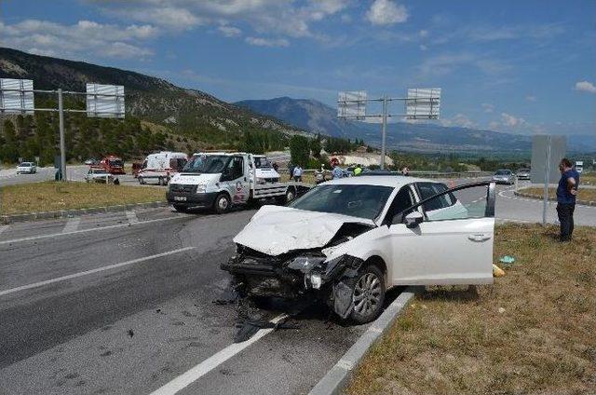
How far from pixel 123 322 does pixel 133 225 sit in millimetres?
8120

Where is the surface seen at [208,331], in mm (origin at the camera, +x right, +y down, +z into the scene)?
(-967, 1438, 5324)

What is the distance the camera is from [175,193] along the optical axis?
53.0ft

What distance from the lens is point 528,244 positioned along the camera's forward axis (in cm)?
1000

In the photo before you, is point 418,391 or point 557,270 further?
point 557,270

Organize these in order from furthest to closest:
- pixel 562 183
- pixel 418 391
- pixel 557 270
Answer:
pixel 562 183
pixel 557 270
pixel 418 391

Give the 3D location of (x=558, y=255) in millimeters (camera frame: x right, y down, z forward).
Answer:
(4739, 1060, 9008)

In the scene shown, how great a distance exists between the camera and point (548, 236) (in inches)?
442

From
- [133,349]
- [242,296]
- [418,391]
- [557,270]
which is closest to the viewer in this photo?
[418,391]

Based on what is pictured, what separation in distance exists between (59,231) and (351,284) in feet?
31.8

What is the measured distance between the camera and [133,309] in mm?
6027

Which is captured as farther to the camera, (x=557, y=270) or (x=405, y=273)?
(x=557, y=270)

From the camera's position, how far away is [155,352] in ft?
15.5

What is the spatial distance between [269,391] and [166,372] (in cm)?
99

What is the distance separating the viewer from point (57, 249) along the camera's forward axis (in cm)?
994

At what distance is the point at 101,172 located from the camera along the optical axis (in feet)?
127

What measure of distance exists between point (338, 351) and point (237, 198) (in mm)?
12360

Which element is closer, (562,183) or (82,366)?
(82,366)

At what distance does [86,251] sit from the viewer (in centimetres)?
970

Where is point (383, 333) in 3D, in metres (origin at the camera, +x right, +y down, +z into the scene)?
(0.83, 1.32, 4.84)

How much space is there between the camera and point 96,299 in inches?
253

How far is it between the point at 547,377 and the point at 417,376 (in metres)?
1.06

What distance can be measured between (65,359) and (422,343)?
10.9 ft
